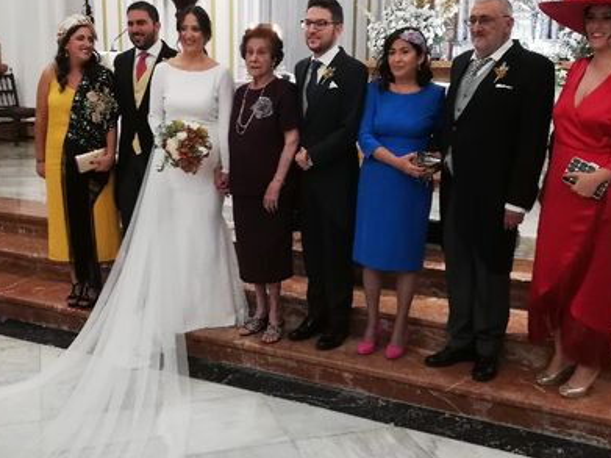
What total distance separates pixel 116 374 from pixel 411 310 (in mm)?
1486

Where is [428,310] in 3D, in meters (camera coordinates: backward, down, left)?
(-3.81, 0.41, -0.63)

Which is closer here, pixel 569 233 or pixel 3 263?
pixel 569 233

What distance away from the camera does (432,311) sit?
3789 mm

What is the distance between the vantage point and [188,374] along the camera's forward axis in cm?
352

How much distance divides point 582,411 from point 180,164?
2.00 metres

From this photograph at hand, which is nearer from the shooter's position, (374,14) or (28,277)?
(28,277)

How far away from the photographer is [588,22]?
274 cm

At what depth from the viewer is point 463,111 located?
9.62 feet

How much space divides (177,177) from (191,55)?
0.58m

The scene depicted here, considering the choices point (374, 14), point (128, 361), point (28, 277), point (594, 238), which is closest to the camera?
point (594, 238)

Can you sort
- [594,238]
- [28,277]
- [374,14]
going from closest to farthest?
[594,238], [28,277], [374,14]

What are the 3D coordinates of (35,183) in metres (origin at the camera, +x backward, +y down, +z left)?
(-6.62, -0.41, 2.44)

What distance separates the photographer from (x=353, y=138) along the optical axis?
10.5 ft

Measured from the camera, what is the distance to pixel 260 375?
3.55m

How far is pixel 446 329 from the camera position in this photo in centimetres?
354

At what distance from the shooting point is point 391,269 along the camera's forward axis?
319 cm

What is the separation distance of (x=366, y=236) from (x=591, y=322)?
3.11ft

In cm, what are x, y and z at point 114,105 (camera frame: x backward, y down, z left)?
(-373, -63, 97)

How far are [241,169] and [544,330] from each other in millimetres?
1470

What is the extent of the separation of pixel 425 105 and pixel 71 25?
71.4 inches

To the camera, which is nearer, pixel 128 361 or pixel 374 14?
pixel 128 361

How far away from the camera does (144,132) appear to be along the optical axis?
3.71 metres
